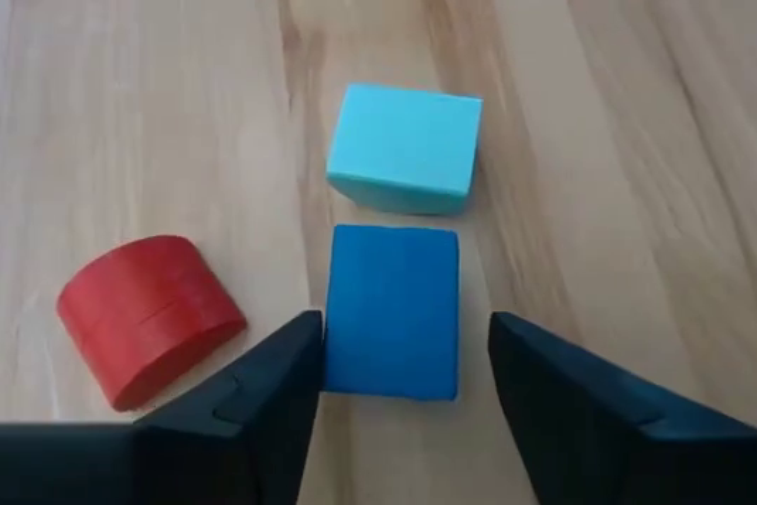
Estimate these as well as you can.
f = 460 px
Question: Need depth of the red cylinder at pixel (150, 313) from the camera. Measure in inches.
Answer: 4.2 in

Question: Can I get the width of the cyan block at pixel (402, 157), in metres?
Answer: 0.036 m

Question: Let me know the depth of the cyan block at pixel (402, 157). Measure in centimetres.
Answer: 11.6 cm

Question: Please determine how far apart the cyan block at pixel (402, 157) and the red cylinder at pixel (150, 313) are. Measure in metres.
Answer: 0.071 m

